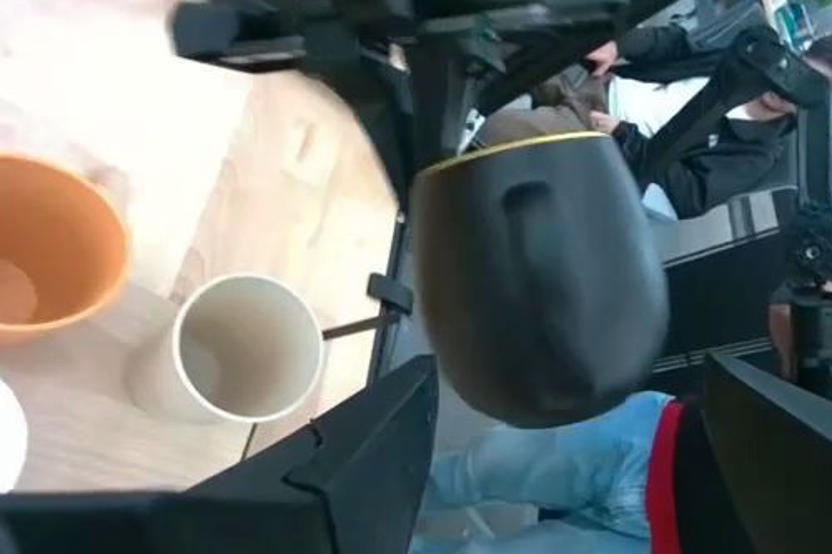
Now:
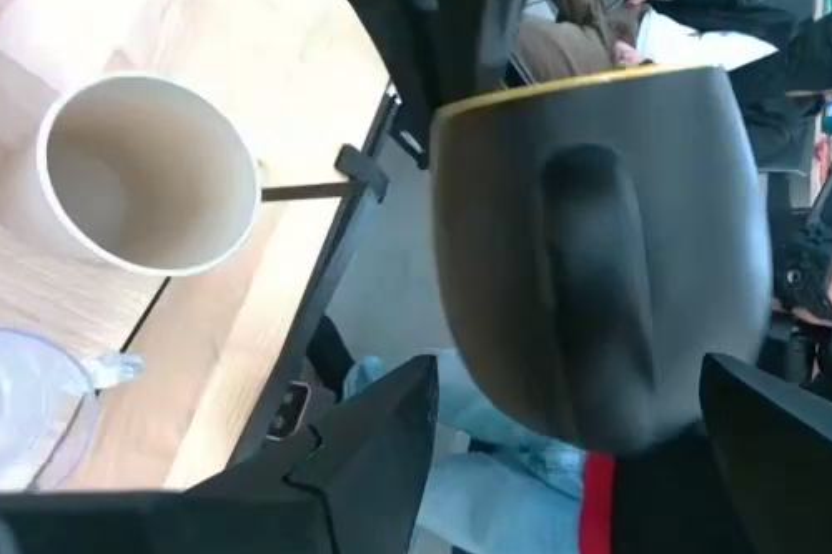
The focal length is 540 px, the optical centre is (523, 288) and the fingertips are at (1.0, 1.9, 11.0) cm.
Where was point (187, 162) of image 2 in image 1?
[268, 329]
